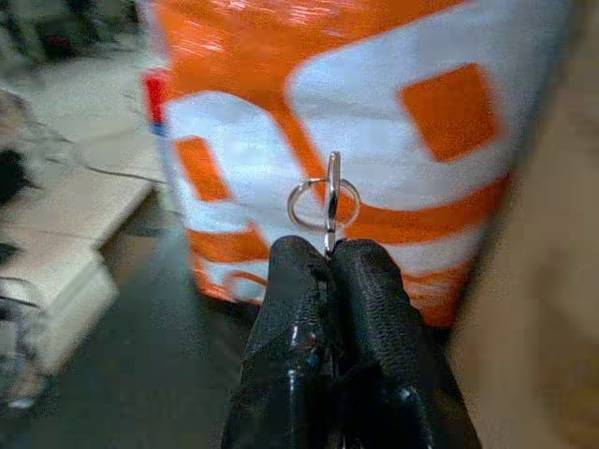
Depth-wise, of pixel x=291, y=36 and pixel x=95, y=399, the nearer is pixel x=291, y=36.
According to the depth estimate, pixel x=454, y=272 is 12 inches from the camera.
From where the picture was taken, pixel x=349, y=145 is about 10 inches away.
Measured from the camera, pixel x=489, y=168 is 10 inches away.
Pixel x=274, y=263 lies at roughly 3 inches from the camera.
